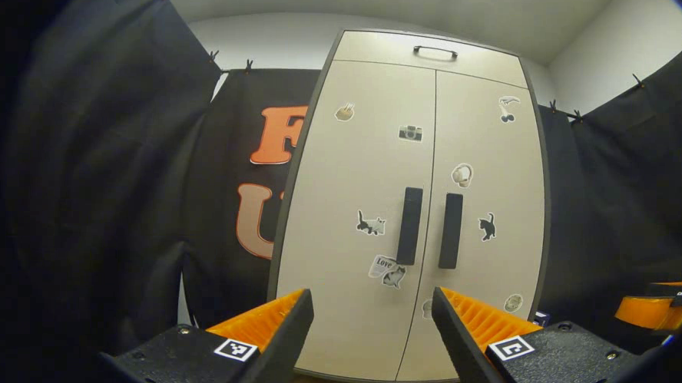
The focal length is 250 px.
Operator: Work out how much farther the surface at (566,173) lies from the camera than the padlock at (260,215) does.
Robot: can't see any padlock
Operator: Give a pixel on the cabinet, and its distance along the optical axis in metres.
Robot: (412,199), 0.395 meters
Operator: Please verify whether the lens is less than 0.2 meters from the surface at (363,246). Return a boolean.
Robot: false
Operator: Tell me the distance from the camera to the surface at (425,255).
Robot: around 0.403 meters
